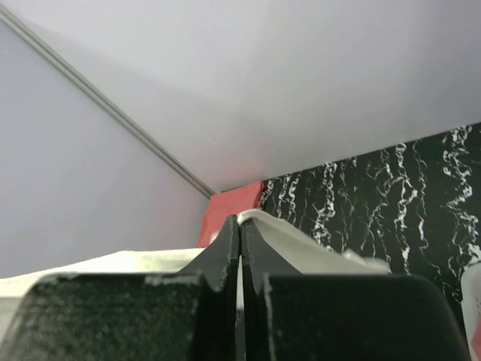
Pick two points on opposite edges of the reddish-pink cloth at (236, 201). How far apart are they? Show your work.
Physical size ≈ 29.9 cm
Opposite edges: (201, 227), (262, 182)
Apparent size = √((262 − 201)² + (227 − 182)²) = 76 px
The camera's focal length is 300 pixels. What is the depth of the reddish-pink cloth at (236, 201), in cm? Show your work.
Depth = focal length × physical size / apparent size = 300 × 29.9 / 76 = 118.0 cm
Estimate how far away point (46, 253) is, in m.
0.80
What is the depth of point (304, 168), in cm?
103.0
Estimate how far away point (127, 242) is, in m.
0.98
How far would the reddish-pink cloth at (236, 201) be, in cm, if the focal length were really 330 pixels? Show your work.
Depth = focal length × physical size / apparent size = 330 × 29.9 / 76 = 129.8 cm
